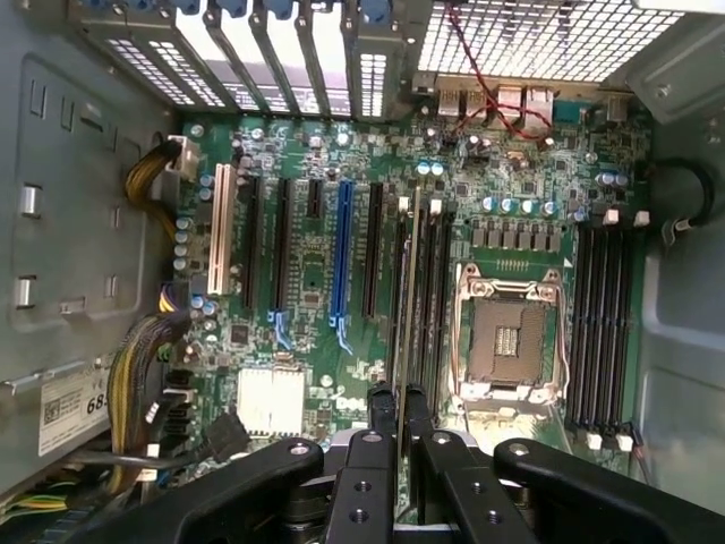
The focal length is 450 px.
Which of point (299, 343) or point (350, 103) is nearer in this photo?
point (350, 103)

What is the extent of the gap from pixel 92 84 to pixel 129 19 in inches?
1.66

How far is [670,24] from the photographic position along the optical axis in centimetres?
19.8

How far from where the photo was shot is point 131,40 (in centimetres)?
20.7

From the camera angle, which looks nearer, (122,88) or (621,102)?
(122,88)

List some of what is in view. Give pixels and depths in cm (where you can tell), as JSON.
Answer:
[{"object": "socket", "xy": [506, 340], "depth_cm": 30.2}, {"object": "ram", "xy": [408, 295]}]

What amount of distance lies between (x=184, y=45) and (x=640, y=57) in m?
0.231

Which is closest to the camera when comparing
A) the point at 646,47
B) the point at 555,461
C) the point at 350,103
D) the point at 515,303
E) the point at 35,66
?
the point at 555,461

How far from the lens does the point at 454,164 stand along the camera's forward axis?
303 mm

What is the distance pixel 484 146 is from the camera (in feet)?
0.967

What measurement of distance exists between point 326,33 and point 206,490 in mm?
190

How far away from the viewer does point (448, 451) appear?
105mm

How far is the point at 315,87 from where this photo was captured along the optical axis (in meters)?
0.255

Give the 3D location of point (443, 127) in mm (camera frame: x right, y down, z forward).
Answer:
(56, -102, 303)

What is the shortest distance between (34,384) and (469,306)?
9.60 inches

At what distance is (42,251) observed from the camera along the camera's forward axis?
0.629ft

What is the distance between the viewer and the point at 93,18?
0.193 m

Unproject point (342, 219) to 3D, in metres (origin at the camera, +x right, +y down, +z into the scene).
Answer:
(-0.012, -0.038, 0.294)
